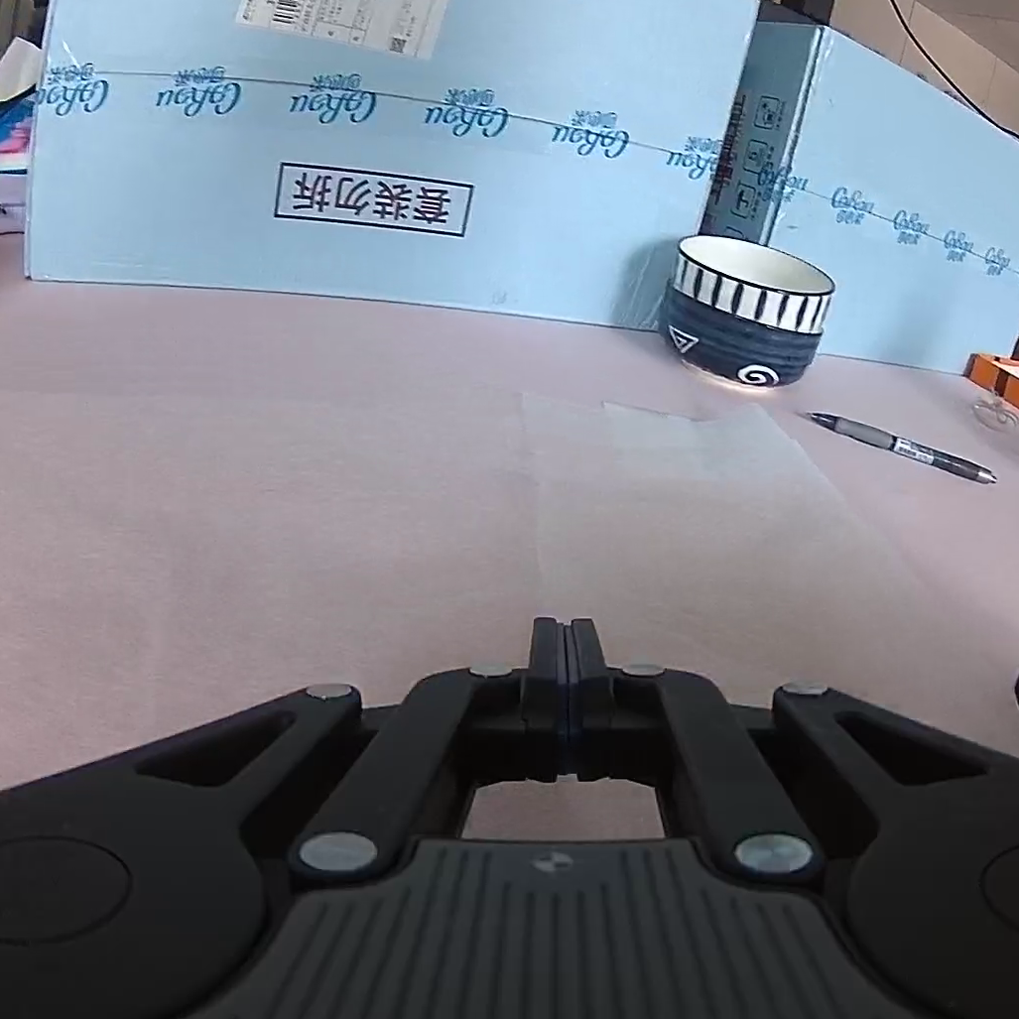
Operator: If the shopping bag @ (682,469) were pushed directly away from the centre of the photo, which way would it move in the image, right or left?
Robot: Right.
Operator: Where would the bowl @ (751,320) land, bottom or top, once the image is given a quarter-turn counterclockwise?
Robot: Top.
